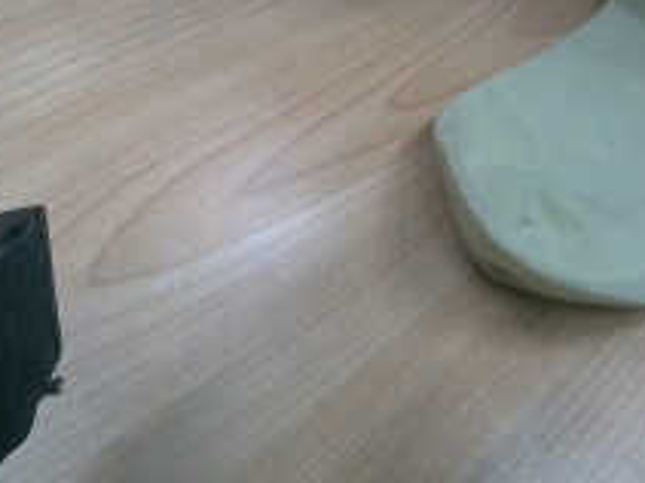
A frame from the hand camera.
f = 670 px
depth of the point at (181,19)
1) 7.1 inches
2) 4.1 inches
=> 1)
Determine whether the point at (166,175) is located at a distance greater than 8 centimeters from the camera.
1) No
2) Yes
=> 2)
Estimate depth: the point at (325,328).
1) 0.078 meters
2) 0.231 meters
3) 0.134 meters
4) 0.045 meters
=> 3)
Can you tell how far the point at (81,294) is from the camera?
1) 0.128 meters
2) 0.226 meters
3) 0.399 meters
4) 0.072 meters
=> 1)
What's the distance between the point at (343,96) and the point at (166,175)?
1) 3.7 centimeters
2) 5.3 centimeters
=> 2)
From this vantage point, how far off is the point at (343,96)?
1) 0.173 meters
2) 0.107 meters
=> 1)
